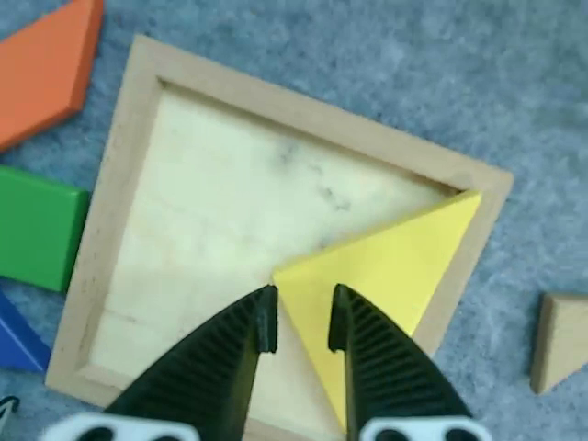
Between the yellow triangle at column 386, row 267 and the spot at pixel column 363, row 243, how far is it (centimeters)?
About 1.1 cm

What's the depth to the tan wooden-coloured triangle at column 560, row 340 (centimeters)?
About 13.3 cm

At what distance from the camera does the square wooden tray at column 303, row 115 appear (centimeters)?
About 12.4 cm

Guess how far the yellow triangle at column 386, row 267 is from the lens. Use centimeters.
About 12.8 cm

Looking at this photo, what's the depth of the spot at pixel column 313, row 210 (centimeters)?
About 13.3 cm

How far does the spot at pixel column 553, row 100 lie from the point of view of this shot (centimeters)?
About 12.8 cm

